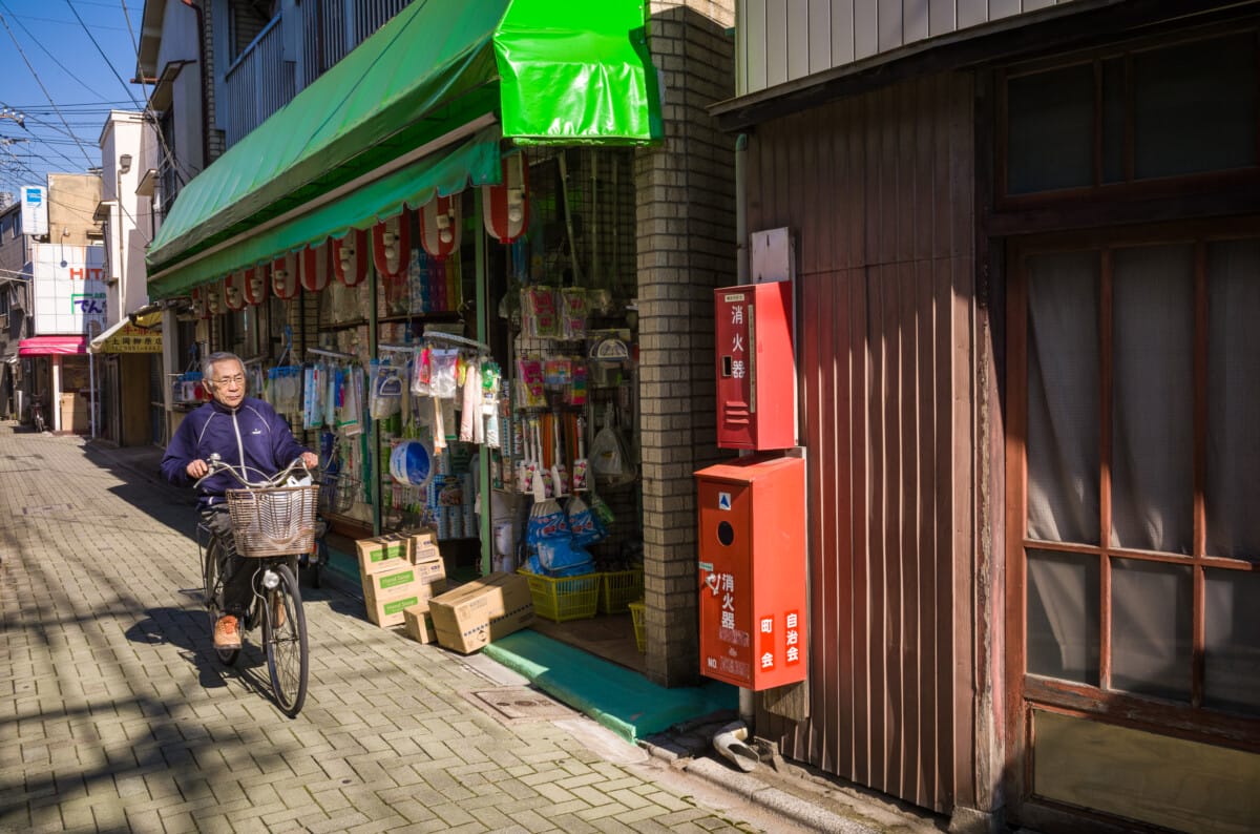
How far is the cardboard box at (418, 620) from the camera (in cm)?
804.7
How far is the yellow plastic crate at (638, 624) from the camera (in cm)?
700.0
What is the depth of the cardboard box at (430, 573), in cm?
870.3
